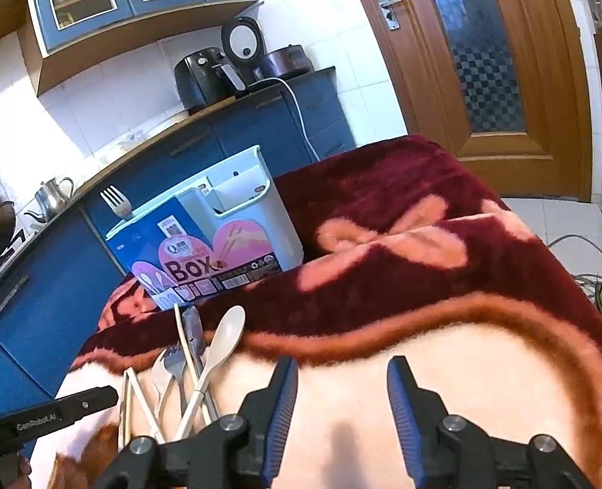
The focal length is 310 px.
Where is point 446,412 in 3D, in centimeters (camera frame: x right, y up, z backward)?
(4.2, -4.9, -7.4)

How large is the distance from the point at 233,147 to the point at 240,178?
0.74 meters

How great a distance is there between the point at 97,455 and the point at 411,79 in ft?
4.89

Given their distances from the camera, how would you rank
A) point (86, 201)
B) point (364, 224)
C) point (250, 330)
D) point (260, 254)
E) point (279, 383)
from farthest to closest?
point (86, 201) → point (364, 224) → point (260, 254) → point (250, 330) → point (279, 383)

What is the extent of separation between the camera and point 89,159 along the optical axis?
1029 millimetres

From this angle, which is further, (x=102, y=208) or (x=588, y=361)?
(x=102, y=208)

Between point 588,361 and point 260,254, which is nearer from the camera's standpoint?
point 588,361

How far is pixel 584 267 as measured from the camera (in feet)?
2.43

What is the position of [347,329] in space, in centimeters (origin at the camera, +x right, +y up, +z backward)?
(3.0, -5.5, -19.6)

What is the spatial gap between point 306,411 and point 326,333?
5.9 centimetres

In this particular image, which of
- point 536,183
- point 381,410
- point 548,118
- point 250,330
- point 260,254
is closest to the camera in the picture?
point 381,410

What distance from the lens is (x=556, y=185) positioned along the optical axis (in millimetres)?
1033

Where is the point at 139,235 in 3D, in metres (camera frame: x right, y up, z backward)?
(-0.158, 0.013, -0.275)

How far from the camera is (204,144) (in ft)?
2.95

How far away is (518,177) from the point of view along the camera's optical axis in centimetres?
113.6

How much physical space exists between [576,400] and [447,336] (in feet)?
0.28

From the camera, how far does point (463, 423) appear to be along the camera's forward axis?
0.216 ft

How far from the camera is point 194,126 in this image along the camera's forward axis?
2.844 ft

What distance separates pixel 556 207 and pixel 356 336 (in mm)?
1391

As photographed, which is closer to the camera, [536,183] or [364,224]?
[364,224]

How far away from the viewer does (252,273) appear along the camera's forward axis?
0.30 meters

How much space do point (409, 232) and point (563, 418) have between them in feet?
0.62

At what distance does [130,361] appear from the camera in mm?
277
